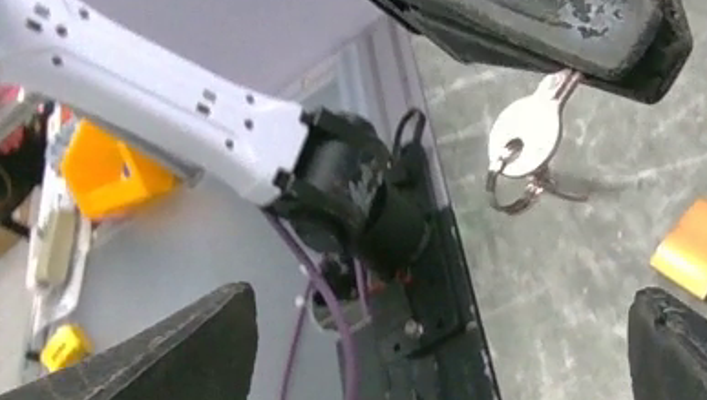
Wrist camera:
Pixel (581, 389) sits 19 inches from the camera.
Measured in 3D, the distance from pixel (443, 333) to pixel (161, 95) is 10 inches.
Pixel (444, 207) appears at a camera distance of 25 inches.
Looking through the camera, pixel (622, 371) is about 19 inches away.
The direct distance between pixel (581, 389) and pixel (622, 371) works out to 1 inch.
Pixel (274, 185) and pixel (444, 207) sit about 7 inches from each other.
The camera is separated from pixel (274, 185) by 21 inches.
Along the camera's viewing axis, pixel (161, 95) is 20 inches out.
